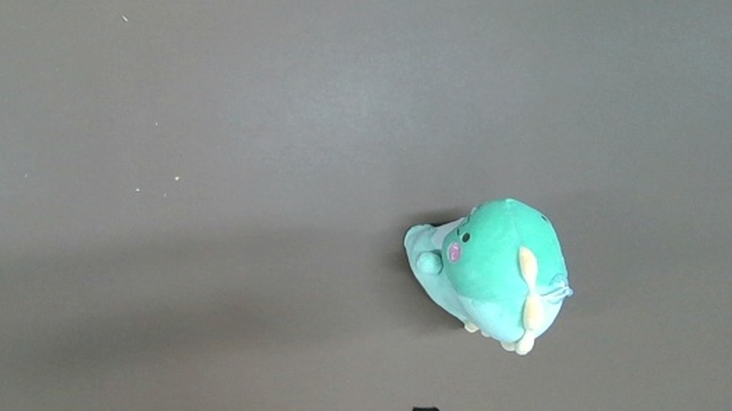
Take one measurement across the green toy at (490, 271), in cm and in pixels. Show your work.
Real size ~ 12.4 cm
Opposite edges: (471, 213), (517, 352)
Size in pixels = sqrt((517 - 471)**2 + (352 - 213)**2) = 146 px
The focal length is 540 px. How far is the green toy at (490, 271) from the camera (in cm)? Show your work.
Depth = focal length * real size / size in pixels = 540 * 12.4 / 146 = 45.9 cm
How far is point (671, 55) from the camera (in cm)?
57.9
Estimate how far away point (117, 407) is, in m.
0.62
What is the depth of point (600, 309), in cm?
61.3
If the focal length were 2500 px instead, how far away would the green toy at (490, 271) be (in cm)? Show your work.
Depth = focal length * real size / size in pixels = 2500 * 12.4 / 146 = 212.3 cm
